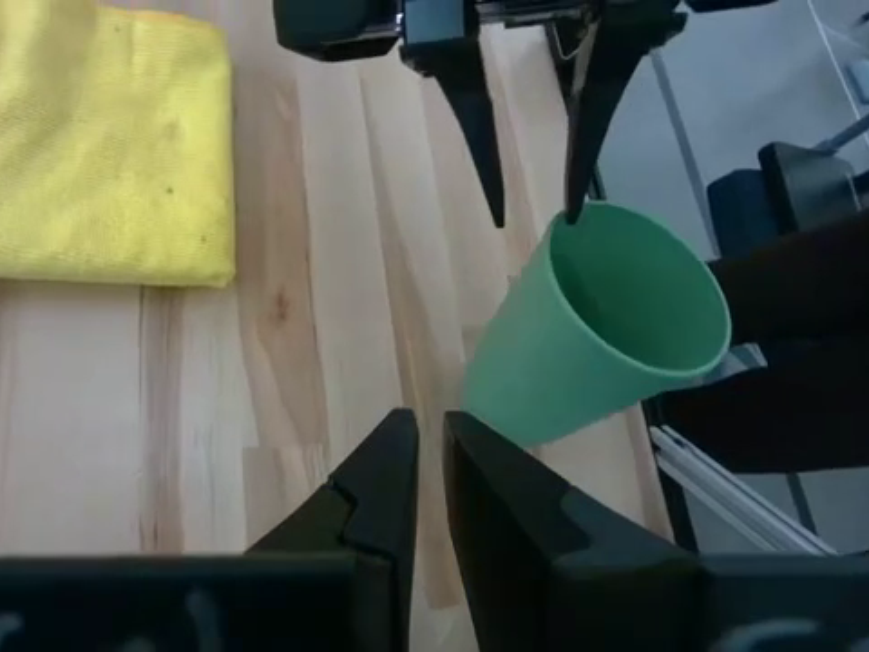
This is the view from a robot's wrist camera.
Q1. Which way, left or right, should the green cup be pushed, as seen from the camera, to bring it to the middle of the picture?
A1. Left.

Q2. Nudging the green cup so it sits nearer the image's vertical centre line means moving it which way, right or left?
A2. Left.

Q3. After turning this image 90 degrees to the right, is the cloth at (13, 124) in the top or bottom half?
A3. Top.

